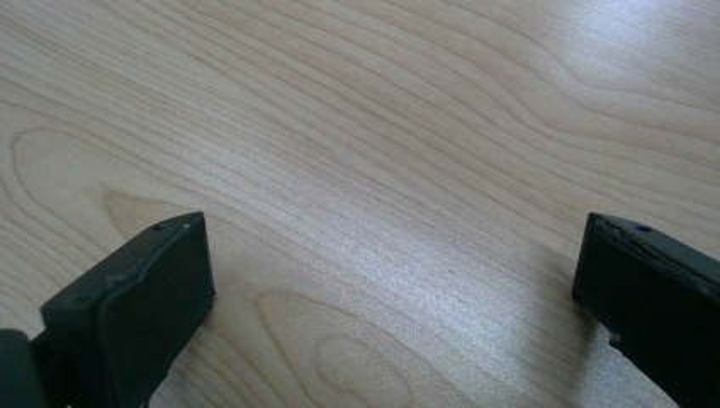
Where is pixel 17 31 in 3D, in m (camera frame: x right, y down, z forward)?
(-0.131, -0.066, 0.141)

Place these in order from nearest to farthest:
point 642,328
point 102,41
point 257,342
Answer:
point 642,328 < point 257,342 < point 102,41

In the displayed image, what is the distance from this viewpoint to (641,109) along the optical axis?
124 mm

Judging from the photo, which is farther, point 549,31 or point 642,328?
point 549,31

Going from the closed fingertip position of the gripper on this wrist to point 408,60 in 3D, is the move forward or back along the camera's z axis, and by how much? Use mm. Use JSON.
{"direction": "forward", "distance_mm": 21}

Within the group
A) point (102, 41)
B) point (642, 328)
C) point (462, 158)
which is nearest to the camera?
point (642, 328)

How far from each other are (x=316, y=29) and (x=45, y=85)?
0.321 feet

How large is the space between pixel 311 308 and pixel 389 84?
0.260 ft

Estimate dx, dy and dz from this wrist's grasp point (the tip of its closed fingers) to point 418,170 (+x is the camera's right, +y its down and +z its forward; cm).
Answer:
(0.9, -1.7, 0.0)

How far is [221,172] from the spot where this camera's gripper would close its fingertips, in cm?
5.3

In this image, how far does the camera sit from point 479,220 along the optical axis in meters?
0.106

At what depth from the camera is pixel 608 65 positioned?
132 millimetres

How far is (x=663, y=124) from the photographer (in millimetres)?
121

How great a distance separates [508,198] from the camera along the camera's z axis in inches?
4.28

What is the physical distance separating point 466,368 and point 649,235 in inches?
1.92

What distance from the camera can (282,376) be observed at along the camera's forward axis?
0.288 ft

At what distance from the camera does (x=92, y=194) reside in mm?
109

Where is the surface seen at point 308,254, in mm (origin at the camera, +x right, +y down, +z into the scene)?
(-14, 14, 101)

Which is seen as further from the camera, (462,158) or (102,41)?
(102,41)

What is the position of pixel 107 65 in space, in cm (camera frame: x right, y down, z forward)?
(-9.1, -5.0, 13.2)

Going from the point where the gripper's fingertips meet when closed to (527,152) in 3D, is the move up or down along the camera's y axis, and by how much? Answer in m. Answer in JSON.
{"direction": "up", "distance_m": 0.023}

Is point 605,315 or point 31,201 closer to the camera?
point 605,315

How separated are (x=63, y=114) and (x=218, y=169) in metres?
0.060

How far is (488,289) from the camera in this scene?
9.7cm

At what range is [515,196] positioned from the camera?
10.9 cm
